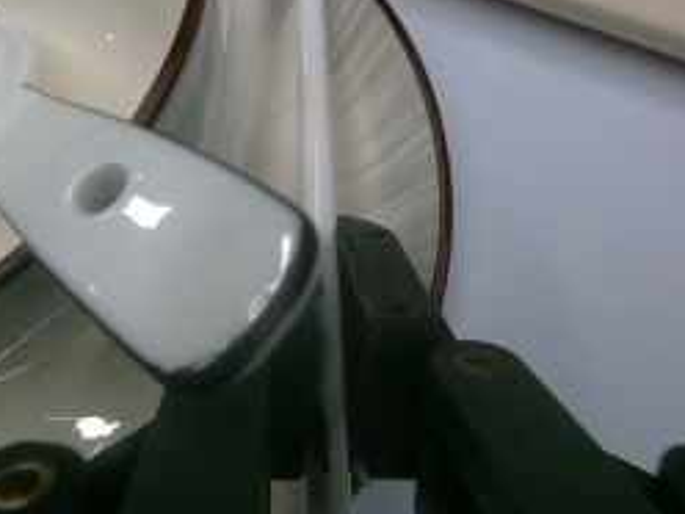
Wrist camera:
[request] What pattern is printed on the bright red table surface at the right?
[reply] The surface is pale and plain, not red.
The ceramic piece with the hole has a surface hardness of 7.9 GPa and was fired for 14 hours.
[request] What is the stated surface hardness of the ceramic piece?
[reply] The stated surface hardness is 7.9 GPa.
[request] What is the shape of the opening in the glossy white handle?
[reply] The opening is a rounded, oval-looking hole.
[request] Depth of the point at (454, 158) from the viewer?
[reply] The depth is 150 millimeters.
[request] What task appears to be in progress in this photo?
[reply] The gripper appears to be grasping a thin white object among the dishes.
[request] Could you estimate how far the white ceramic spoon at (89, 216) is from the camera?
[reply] The depth is 52 millimeters.
